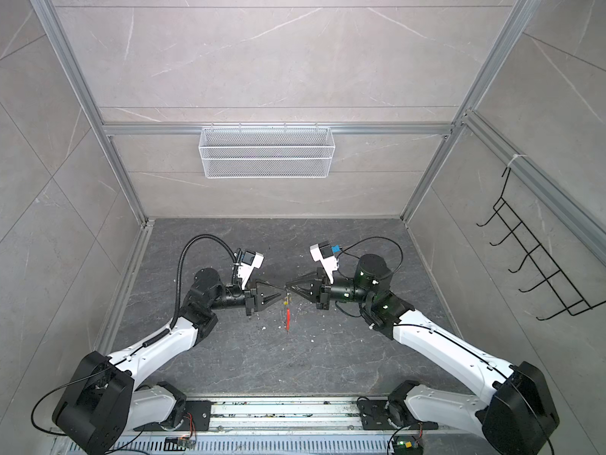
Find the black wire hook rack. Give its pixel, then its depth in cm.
(557, 280), 63.8 cm
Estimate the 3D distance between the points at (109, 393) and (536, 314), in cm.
95.9
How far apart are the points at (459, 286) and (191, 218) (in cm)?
107.7
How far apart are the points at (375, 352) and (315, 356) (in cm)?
18.9
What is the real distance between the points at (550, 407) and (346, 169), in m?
0.851
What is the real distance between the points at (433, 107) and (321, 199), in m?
0.491
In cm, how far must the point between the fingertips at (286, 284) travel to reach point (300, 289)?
3.5
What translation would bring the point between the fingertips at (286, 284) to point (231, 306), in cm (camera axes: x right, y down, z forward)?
-13.3, 5.0, -1.4
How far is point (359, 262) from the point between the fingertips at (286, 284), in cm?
18.2
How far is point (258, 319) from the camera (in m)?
0.933
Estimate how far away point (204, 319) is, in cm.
62.0
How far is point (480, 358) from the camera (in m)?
0.456
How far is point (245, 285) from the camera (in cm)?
65.2
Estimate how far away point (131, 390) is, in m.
0.429
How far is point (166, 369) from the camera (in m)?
0.831
